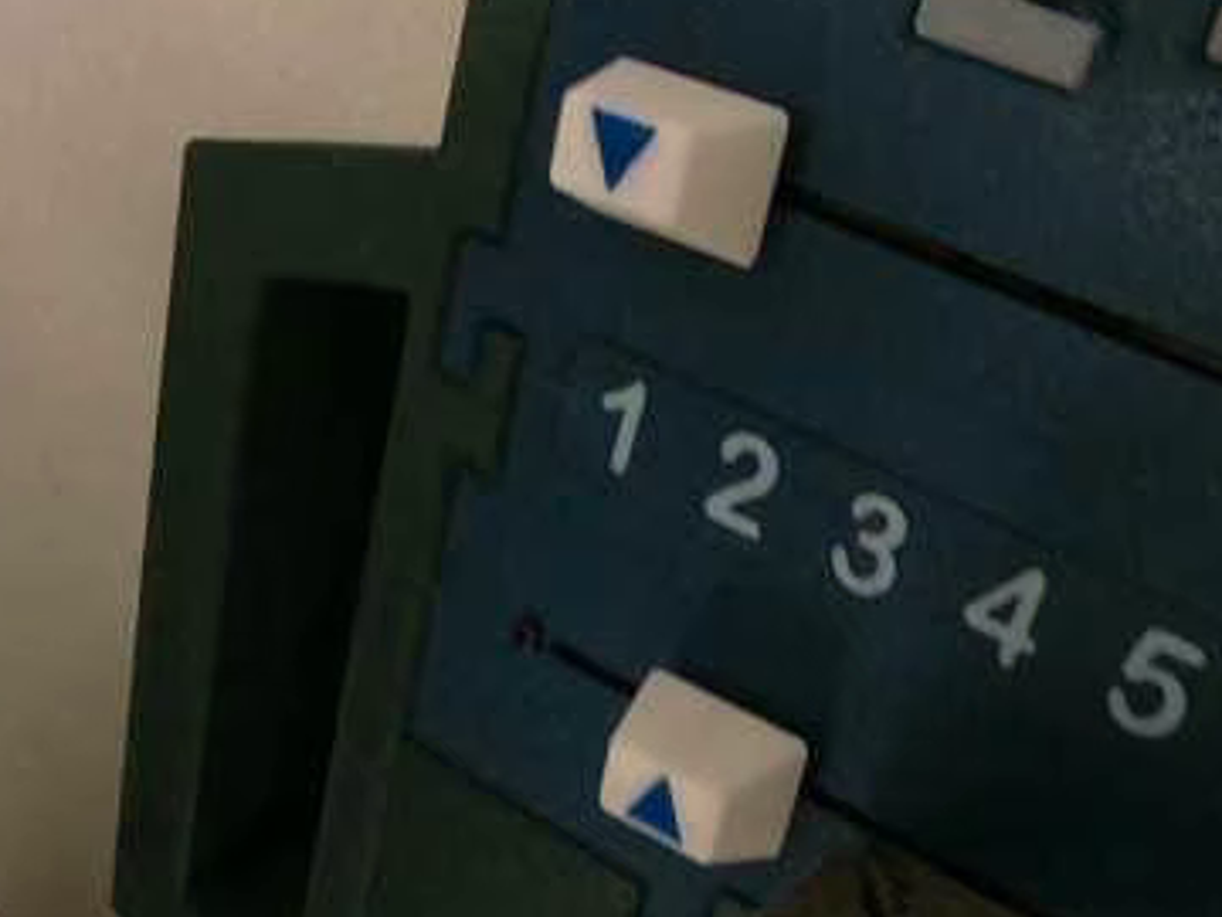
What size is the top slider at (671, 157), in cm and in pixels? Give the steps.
Actual size: about 1.9 cm
Opposite edges: (558, 120), (771, 190)
Size in pixels = sqrt((771 - 558)^2 + (190 - 120)^2) = 224 px
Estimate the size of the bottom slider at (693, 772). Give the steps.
Actual size: about 2.0 cm
Opposite edges: (612, 732), (788, 820)
Size in pixels = sqrt((788 - 612)^2 + (820 - 732)^2) = 197 px
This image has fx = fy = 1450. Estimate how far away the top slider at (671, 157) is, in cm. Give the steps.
Depth = focal length * actual size / size in pixels = 1450 * 1.9 / 224 = 12.3 cm
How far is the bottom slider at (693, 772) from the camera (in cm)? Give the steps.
Depth = focal length * actual size / size in pixels = 1450 * 2.0 / 197 = 14.7 cm
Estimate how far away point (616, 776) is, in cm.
14.5
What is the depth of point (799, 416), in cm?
14.0
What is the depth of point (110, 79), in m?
0.289
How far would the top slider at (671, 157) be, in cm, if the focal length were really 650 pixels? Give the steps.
Depth = focal length * actual size / size in pixels = 650 * 1.9 / 224 = 5.5 cm
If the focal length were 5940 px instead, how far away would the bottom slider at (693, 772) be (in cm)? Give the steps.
Depth = focal length * actual size / size in pixels = 5940 * 2.0 / 197 = 60.3 cm
